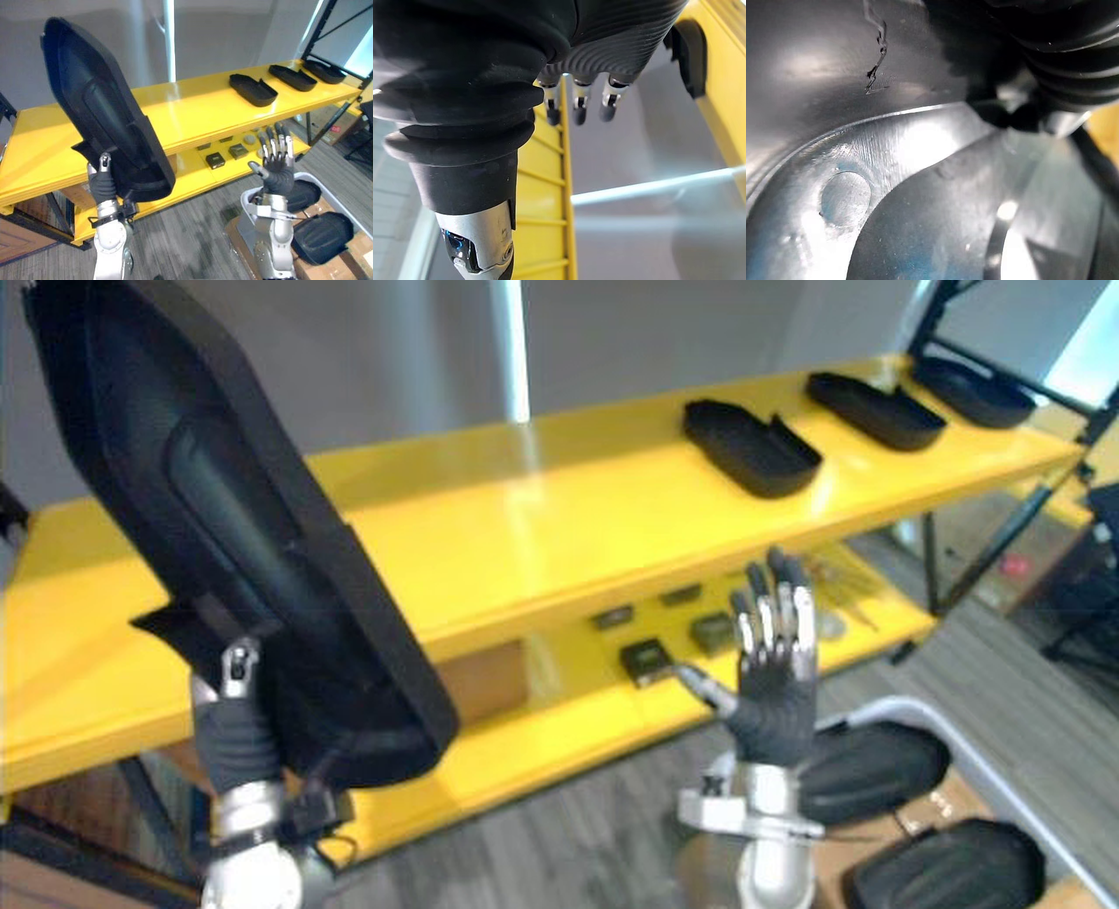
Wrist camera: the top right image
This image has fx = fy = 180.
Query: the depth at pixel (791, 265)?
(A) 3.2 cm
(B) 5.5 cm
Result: B
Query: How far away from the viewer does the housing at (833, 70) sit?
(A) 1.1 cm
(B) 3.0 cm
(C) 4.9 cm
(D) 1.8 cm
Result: C
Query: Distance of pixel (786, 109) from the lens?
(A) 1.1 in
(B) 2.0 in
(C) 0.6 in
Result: B
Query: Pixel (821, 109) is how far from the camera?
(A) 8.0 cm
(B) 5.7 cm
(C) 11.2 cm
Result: B
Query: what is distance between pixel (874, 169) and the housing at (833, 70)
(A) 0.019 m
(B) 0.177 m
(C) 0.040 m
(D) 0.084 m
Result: C
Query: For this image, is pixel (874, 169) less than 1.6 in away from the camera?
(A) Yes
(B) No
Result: B
